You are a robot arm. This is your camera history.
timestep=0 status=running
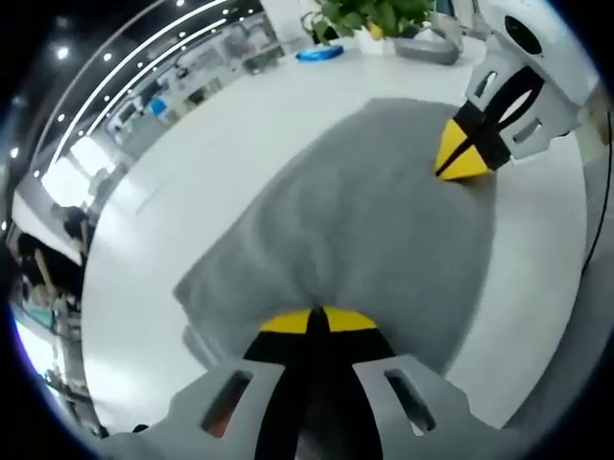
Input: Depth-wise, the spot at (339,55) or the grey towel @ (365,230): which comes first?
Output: grey towel @ (365,230)
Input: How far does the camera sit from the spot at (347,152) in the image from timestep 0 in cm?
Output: 18.6
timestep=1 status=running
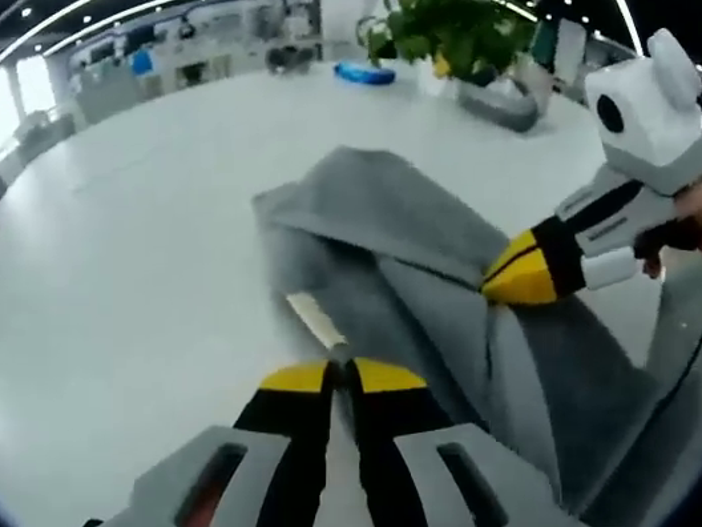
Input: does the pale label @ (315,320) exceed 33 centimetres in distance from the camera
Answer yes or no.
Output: no
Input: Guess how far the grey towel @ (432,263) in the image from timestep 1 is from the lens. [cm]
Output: 16.9
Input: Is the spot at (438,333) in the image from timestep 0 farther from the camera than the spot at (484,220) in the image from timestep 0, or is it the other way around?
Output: spot at (484,220) in the image from timestep 0
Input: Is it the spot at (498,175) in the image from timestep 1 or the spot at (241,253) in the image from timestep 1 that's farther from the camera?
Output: spot at (498,175) in the image from timestep 1
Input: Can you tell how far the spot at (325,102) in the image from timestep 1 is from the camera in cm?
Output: 48.7
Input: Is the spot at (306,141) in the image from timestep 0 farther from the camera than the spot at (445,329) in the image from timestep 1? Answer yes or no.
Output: yes
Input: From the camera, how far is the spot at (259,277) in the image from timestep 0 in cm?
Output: 14.0
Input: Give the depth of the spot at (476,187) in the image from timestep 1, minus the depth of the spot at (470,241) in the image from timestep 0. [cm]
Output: 17.1
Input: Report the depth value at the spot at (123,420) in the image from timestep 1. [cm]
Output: 10.8
